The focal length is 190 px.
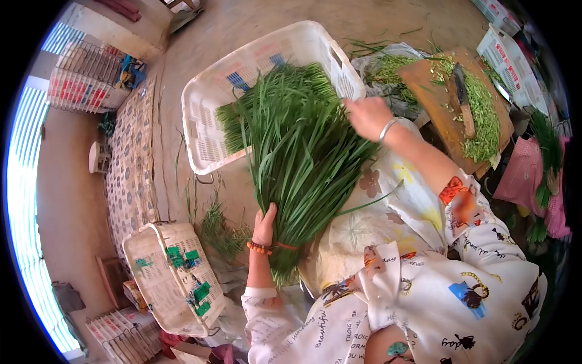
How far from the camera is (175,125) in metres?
1.188

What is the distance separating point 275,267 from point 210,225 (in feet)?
2.624

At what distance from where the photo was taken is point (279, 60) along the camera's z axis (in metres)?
0.752

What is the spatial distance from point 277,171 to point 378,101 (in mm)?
246

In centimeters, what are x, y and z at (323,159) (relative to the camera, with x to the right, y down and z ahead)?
(6.2, -5.2, 37.9)

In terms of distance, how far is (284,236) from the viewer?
403 mm

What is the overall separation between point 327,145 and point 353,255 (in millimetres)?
226

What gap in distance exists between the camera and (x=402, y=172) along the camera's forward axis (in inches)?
14.78

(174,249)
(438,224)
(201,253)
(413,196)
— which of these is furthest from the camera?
(201,253)

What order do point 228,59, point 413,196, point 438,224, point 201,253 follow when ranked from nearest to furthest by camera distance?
point 438,224 → point 413,196 → point 228,59 → point 201,253

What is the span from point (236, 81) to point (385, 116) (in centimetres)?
80.1

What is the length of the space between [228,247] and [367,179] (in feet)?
2.968

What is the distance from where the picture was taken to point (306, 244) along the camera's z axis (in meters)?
0.449

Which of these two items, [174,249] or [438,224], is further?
[174,249]

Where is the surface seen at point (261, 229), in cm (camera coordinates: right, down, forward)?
(-6.7, 9.5, 38.0)

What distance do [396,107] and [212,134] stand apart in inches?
35.40

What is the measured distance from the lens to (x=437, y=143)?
0.710 meters

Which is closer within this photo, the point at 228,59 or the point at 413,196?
the point at 413,196

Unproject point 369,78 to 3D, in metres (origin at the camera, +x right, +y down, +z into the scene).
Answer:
(0.404, -0.564, 0.813)

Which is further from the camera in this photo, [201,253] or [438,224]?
[201,253]

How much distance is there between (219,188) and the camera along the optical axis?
105.4 centimetres

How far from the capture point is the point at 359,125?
310 mm

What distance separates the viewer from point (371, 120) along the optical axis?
0.283m
